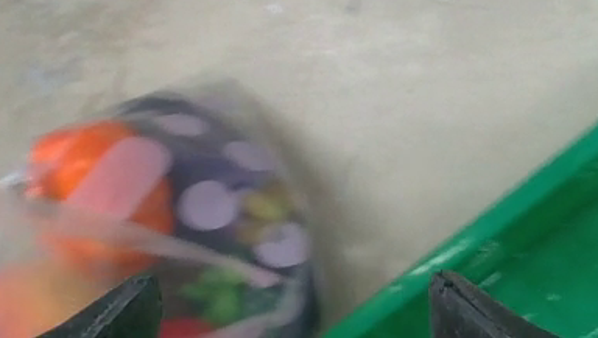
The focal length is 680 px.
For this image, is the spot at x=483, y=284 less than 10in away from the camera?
nope
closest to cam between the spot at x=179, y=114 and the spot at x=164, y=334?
the spot at x=164, y=334
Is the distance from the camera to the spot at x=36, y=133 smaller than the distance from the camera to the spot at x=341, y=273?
nope
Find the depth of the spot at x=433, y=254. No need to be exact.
12in
